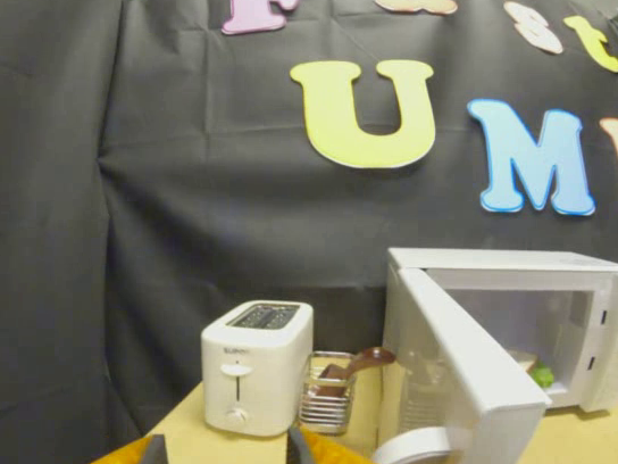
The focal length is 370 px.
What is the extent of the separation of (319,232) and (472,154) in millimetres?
451

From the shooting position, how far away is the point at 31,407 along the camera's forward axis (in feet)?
1.575

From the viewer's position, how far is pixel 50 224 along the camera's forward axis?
2.053 feet

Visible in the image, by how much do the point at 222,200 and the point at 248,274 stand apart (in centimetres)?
20.6

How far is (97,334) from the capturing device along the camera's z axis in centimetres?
71.4

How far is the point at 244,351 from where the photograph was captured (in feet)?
1.434

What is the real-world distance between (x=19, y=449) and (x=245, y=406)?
0.512 metres

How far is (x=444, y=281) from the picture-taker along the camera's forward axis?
18.51 inches

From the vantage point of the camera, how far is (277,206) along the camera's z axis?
82.8 centimetres

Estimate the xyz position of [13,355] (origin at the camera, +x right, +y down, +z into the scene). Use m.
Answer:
(-0.545, 0.256, 0.475)

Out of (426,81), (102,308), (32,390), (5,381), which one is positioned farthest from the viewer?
(426,81)

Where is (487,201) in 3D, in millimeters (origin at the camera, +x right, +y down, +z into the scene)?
(447, -94, 822)

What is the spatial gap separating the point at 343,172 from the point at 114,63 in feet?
2.504

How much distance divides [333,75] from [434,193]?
0.412m

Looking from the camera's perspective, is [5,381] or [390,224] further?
[390,224]

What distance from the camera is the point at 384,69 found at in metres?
0.857

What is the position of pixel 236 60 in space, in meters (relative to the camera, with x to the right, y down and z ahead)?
(-0.165, -0.536, 0.884)

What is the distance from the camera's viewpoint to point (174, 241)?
82.7cm

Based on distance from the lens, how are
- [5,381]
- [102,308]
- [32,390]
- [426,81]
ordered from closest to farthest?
[5,381] → [32,390] → [102,308] → [426,81]

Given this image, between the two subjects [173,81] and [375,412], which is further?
[173,81]

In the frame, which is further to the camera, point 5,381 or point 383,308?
point 383,308

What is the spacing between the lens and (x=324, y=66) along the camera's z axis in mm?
868

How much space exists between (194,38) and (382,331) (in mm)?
1034
